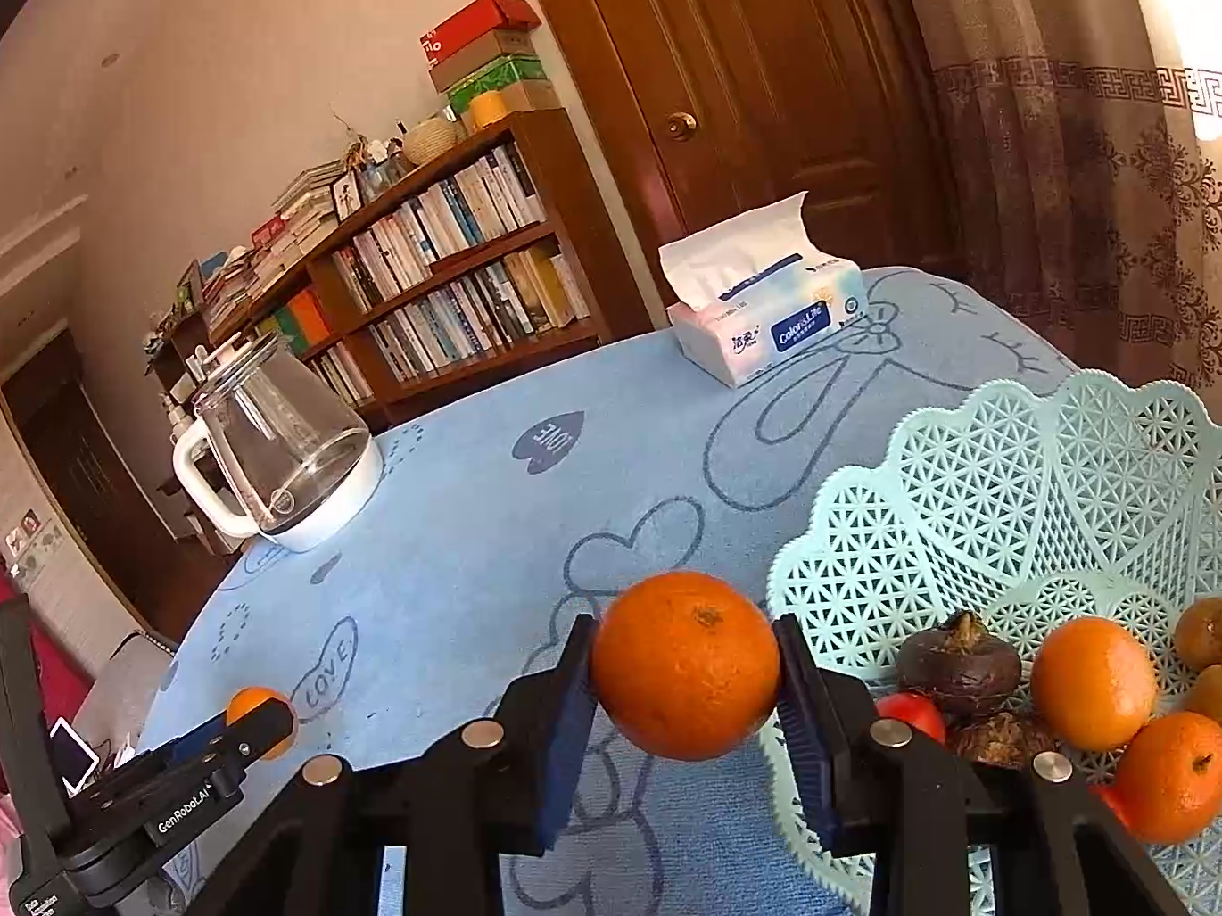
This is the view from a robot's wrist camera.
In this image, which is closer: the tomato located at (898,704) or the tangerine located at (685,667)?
tangerine
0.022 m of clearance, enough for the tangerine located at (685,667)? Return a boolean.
False
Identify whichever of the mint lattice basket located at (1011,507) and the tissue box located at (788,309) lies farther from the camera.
tissue box
